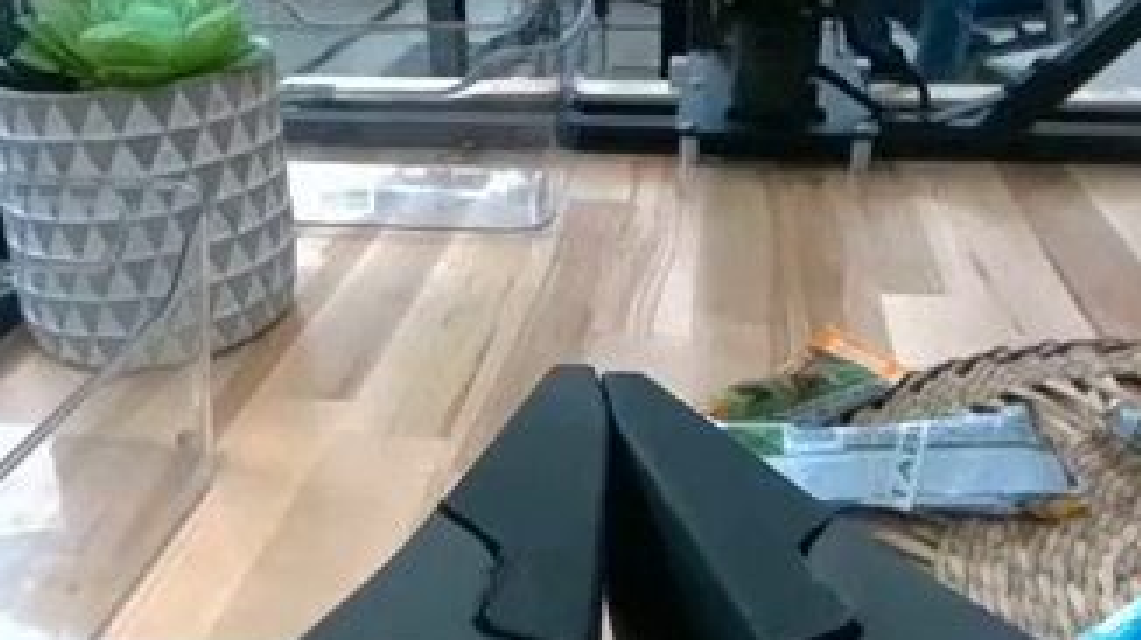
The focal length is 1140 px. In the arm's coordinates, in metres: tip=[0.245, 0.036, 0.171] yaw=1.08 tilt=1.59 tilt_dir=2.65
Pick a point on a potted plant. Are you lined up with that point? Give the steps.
Potted plant: pixel (127, 68)
Spot straight below the gripper: below the picture
Offset right in the picture ~ -0.170 m
Offset up in the picture ~ 0.364 m
Picture right, in the arm's axes = (cos(yaw), sin(yaw)) = (cos(1.08), sin(1.08)) = (0.471, 0.882)
Picture up, in the arm's axes = (-sin(yaw), cos(yaw)) = (-0.882, 0.471)
Move = offset right * picture right + offset up * picture up = -0.170 * (0.471, 0.882) + 0.364 * (-0.882, 0.471) = (-0.401, 0.022) m
Target = tip + move = (0.245, 0.036) + (-0.401, 0.022) = (-0.156, 0.058) m
Length of the move = sqrt((-0.401)**2 + 0.022**2) = 0.402 m
Lined up (within 0.02 m)? 0.402 >= 0.02, so no
